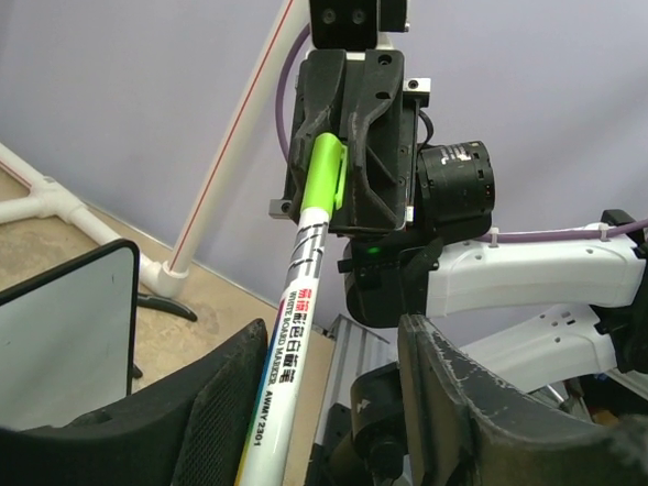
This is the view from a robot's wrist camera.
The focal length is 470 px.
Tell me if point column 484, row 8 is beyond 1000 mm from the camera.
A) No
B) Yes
A) No
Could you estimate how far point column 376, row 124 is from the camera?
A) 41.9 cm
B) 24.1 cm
B) 24.1 cm
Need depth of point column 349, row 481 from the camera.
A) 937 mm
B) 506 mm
B) 506 mm
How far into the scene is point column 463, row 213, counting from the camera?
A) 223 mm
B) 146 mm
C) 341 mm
C) 341 mm
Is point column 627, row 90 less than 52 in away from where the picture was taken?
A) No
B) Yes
B) Yes
